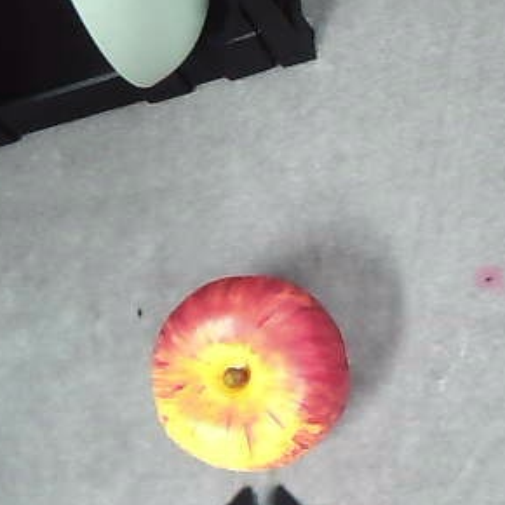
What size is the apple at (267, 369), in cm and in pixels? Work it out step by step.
Actual size: about 7.1 cm
Edge pixels: (154, 384), (347, 360)
Size in pixels = sqrt((347 - 154)^2 + (384 - 360)^2) = 194 px
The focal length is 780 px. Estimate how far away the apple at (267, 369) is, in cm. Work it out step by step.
Distance = focal length * actual size / size in pixels = 780 * 7.1 / 194 = 28.5 cm
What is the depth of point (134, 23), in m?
0.26
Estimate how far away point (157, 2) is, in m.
0.26
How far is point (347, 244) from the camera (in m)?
0.33
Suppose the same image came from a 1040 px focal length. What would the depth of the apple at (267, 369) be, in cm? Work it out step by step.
Distance = focal length * actual size / size in pixels = 1040 * 7.1 / 194 = 38.1 cm
